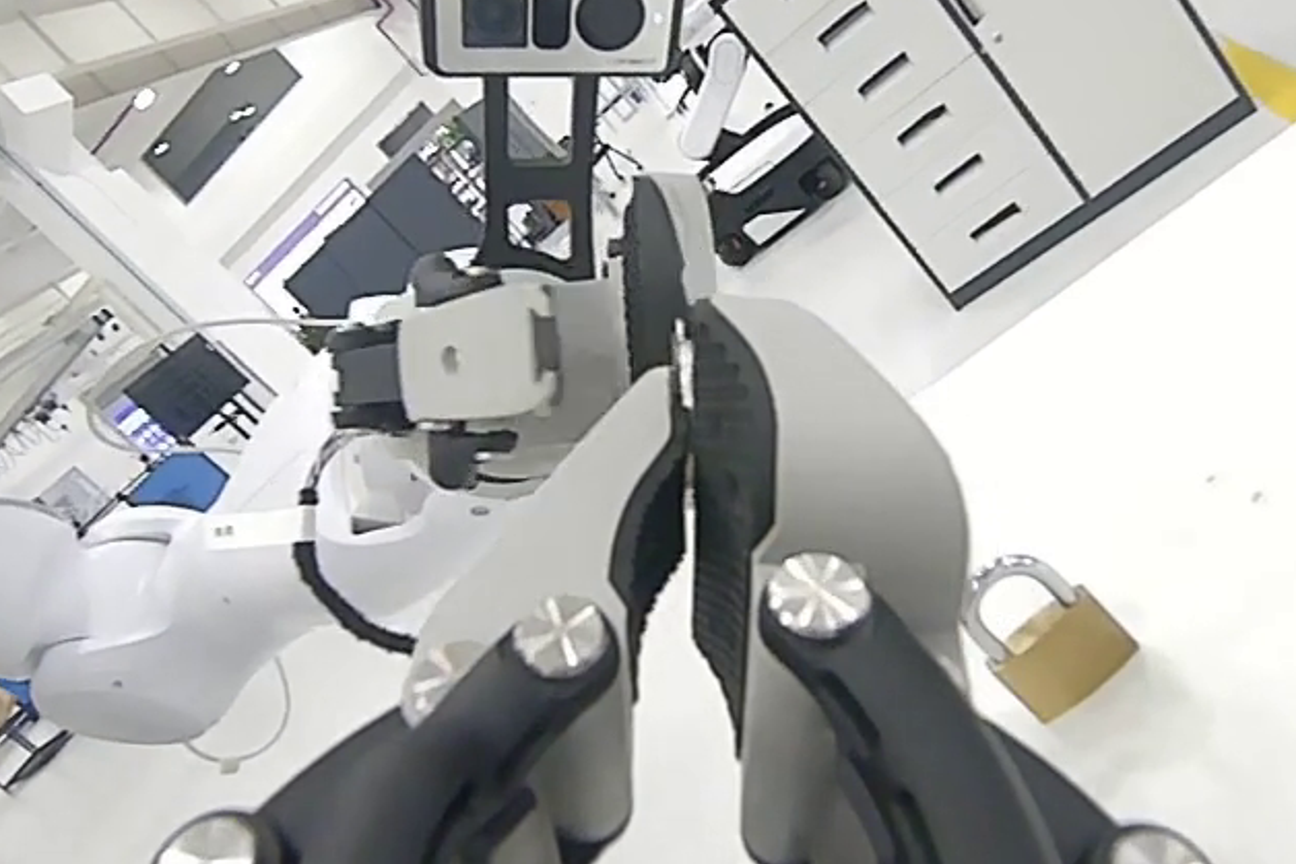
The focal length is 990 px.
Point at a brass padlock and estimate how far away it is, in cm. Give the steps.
Location: (1070, 644)
Opposite edges: (994, 674), (1080, 588)
Apparent span = √((1080 - 994)² + (674 - 588)²) = 122 px
Physical span ≈ 4.2 cm
Distance from the camera = focal length · physical span / apparent span = 990 · 4.2 / 122 = 34.1 cm
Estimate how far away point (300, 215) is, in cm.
564.5
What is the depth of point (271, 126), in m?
5.617
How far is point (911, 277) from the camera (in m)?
2.568
